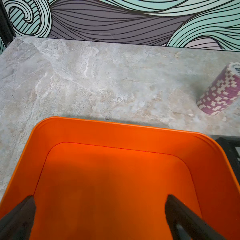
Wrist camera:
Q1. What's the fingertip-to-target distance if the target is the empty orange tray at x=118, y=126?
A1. Approximately 69 millimeters.

